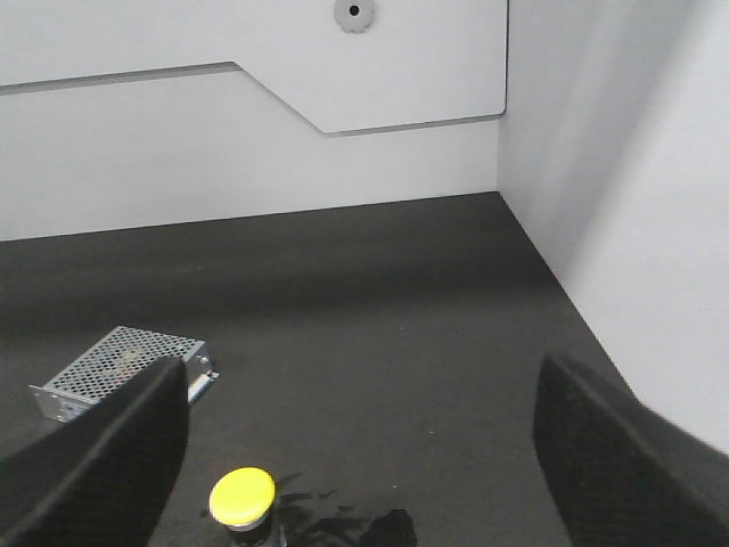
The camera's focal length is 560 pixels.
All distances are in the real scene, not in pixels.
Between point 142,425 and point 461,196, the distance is 32.3 inches.
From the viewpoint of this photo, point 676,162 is 15.3 inches away.
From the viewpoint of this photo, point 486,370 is 20.5 inches away.
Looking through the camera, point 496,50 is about 30.0 inches away.
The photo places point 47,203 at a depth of 34.8 inches.
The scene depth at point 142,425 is 3.8 inches.
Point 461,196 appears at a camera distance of 34.9 inches.
